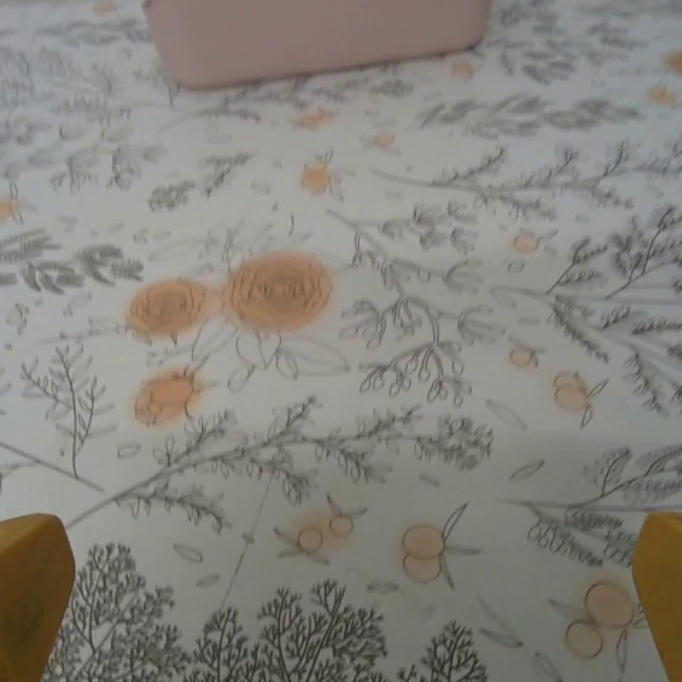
What lateral and vertical jog brings the TCP onto the line toward the pale-pink bin located at column 213, row 43?
6.8 cm left, 8.2 cm up

how far ahead along the gripper direction is the pale-pink bin located at column 213, row 43
24.2 cm

